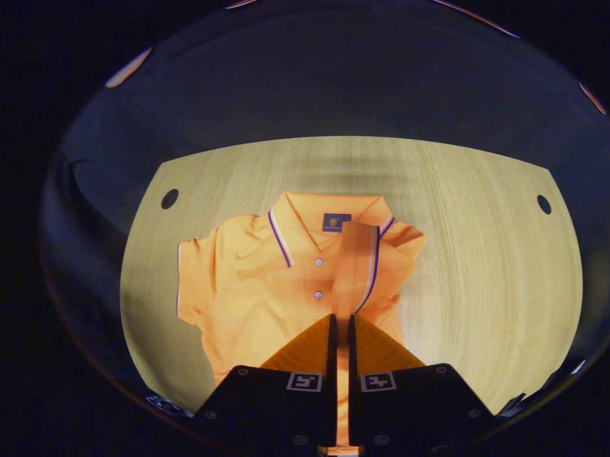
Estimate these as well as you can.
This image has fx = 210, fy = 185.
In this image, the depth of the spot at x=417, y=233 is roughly 249mm.
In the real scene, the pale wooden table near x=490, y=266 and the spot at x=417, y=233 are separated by 142mm, point to point.
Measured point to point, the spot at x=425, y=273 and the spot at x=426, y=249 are 40mm apart.
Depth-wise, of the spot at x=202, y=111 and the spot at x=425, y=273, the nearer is the spot at x=425, y=273.
